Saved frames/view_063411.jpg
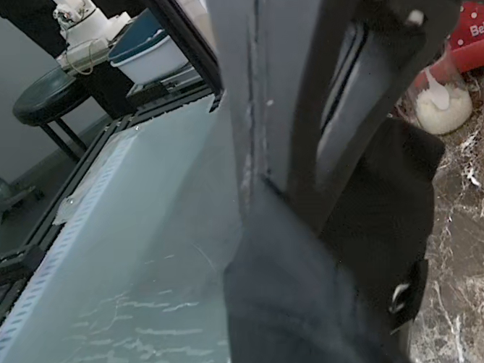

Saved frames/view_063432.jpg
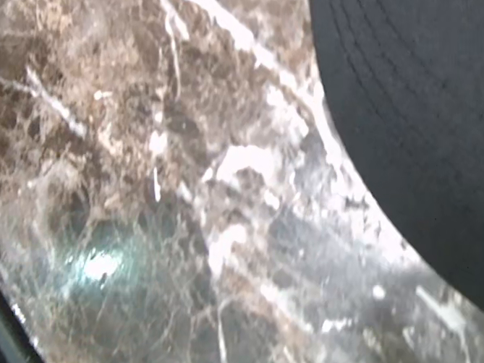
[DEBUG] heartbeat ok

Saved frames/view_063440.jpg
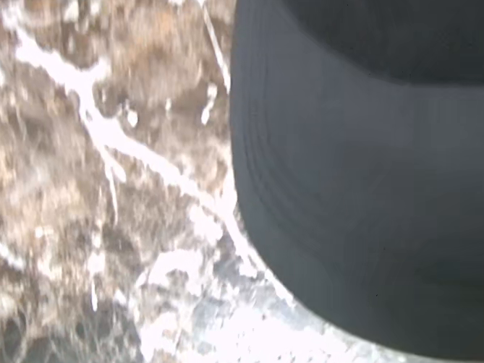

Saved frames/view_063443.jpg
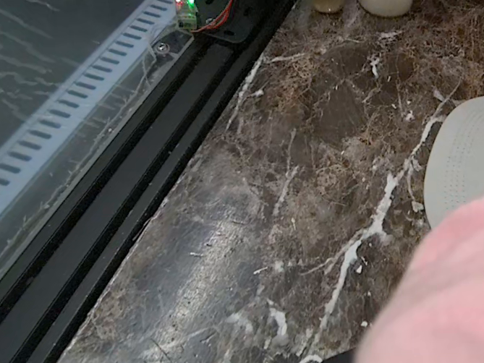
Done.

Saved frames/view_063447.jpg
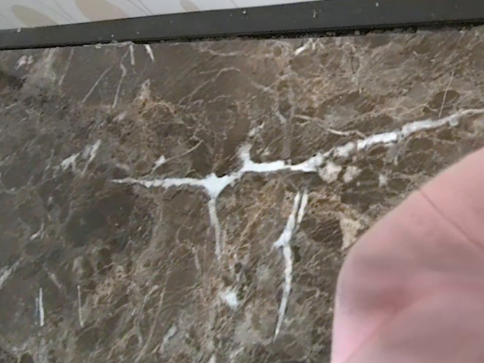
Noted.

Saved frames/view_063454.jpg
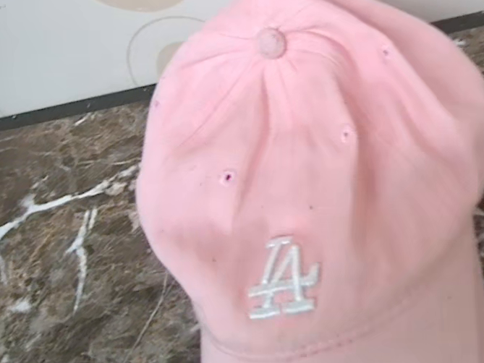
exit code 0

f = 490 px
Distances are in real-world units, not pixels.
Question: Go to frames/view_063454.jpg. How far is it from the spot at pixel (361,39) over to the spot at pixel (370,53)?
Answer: 8 millimetres.

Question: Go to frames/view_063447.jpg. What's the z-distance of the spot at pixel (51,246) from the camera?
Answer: 423 millimetres.

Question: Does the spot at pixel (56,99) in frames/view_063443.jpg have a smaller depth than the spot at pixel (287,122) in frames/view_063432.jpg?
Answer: No.

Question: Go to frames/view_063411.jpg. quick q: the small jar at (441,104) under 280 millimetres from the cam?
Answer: No.

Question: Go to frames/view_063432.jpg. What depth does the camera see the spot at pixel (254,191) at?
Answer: 154 millimetres.

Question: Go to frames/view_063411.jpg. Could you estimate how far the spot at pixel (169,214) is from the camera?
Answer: 717 millimetres.

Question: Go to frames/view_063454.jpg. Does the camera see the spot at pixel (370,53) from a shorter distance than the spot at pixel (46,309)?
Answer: Yes.

